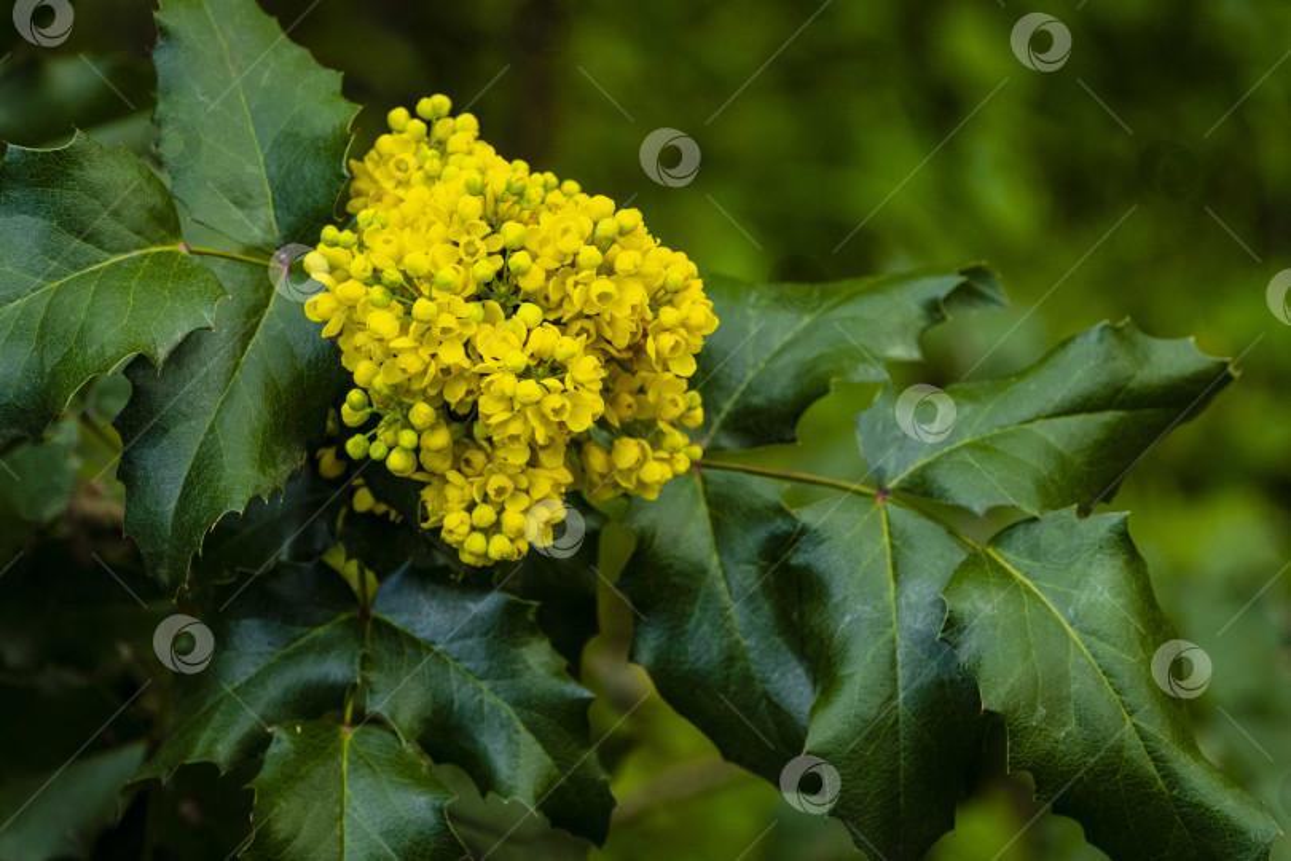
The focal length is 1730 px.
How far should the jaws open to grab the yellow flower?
6.3 centimeters
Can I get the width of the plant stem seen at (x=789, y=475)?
0.2 centimeters
